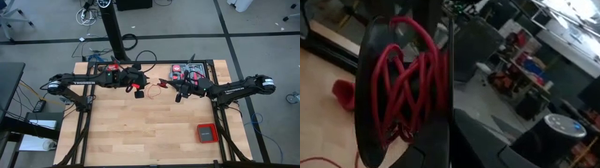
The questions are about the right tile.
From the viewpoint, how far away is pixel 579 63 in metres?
4.912

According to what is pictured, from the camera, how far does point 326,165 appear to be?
37.9 cm

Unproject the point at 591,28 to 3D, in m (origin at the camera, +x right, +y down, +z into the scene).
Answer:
(2.361, -0.938, 4.889)

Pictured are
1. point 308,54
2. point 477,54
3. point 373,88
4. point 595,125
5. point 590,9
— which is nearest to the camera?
point 373,88

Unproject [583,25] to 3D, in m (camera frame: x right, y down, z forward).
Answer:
(2.238, -1.005, 4.921)

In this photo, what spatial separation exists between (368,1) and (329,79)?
0.396 m

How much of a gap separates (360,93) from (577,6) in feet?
18.038

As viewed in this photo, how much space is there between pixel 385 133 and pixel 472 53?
9.760 feet

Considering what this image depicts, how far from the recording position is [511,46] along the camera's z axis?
516.6cm

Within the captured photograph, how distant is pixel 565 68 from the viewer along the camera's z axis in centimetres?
489.2

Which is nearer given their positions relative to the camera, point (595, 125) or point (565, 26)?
point (595, 125)

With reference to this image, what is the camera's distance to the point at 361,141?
0.390 ft

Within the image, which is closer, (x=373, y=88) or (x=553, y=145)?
(x=373, y=88)

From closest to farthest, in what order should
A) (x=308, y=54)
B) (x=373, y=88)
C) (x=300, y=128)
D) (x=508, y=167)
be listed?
(x=508, y=167), (x=373, y=88), (x=300, y=128), (x=308, y=54)

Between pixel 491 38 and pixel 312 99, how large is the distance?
9.320 ft

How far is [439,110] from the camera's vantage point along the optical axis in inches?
4.09

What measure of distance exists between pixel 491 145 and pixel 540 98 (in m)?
5.070

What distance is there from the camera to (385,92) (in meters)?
0.120

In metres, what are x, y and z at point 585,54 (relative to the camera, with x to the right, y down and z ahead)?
(2.264, -0.505, 4.911)

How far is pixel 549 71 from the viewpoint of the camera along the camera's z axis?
4942 millimetres

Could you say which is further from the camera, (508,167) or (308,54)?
(308,54)

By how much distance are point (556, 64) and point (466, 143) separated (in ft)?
17.041

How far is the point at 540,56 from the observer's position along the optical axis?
5.031 meters
